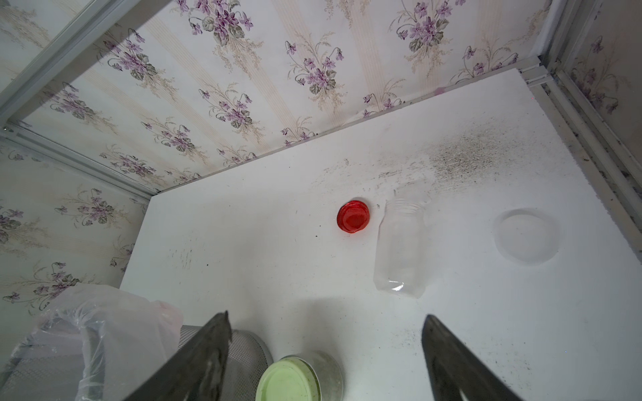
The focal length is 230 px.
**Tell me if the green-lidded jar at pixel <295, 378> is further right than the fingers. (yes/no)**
no

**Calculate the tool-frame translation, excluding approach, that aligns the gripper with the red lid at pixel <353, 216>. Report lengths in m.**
right 0.058, then down 0.140

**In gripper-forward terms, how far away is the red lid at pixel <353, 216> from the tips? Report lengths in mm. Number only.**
322

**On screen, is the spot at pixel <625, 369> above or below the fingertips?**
below

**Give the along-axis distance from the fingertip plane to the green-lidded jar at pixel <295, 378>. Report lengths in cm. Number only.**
9.3

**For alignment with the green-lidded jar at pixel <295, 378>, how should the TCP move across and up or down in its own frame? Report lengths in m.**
left 0.036, then down 0.221

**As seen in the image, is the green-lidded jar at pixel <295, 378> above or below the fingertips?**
below

